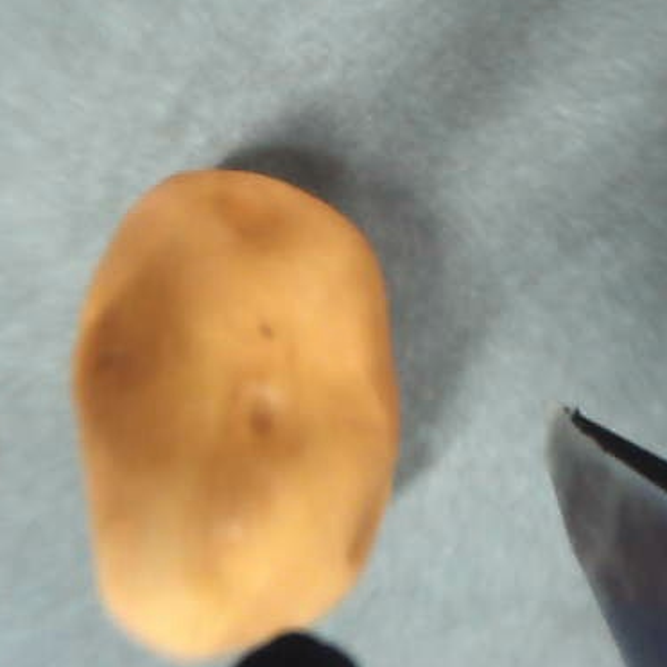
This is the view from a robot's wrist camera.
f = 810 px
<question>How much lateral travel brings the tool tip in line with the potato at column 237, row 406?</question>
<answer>Left: 0.8 cm</answer>
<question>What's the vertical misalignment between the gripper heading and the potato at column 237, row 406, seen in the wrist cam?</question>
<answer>Up: 0.2 cm</answer>
